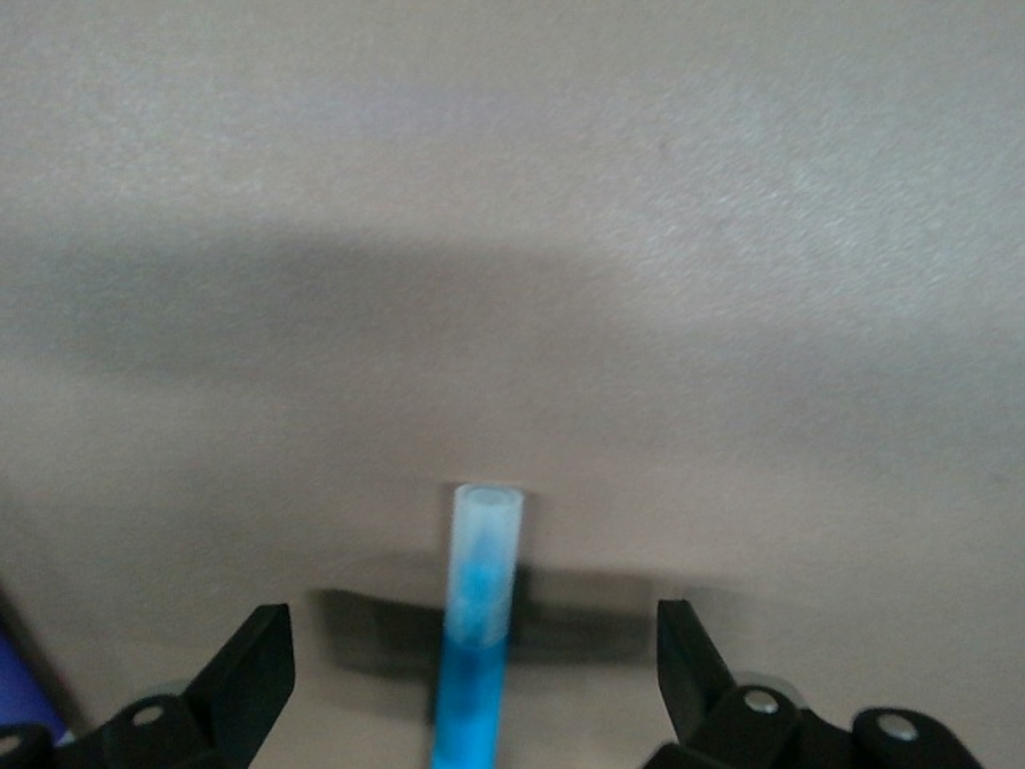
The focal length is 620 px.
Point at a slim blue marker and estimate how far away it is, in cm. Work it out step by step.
Pixel: (478, 643)
Endpoints: (444, 625), (508, 631)
Size in pixels = sqrt((508 - 444)^2 + (631 - 625)^2) = 64 px
Physical size ≈ 1.5 cm
Distance from the camera = focal length * physical size / size in pixels = 620 * 1.5 / 64 = 14.5 cm
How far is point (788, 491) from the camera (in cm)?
14.2
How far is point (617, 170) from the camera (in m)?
0.129
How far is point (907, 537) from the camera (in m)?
0.144
